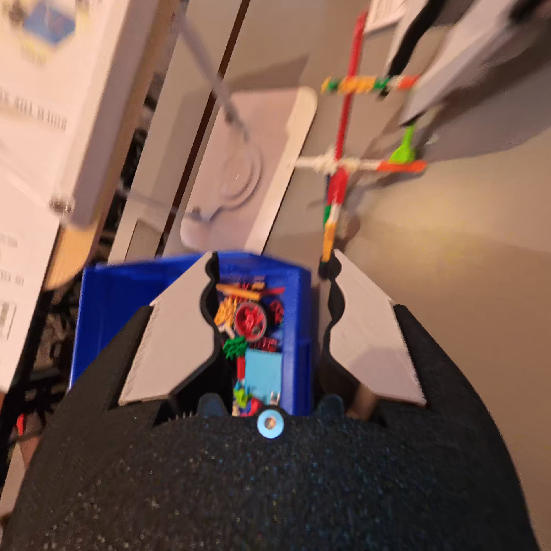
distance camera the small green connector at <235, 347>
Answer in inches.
10.2 inches
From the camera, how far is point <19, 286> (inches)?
6.8 inches
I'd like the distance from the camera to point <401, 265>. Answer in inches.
8.0 inches
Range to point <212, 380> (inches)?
2.8 inches
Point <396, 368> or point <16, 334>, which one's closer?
point <396, 368>
